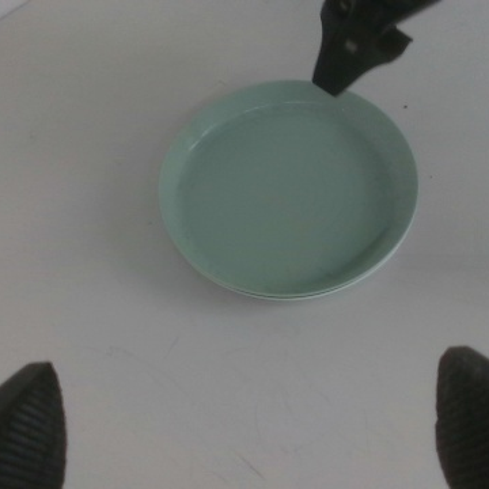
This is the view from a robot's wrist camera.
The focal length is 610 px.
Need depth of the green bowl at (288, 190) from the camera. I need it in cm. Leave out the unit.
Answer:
47.3
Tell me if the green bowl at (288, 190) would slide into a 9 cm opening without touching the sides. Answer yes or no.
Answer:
No.
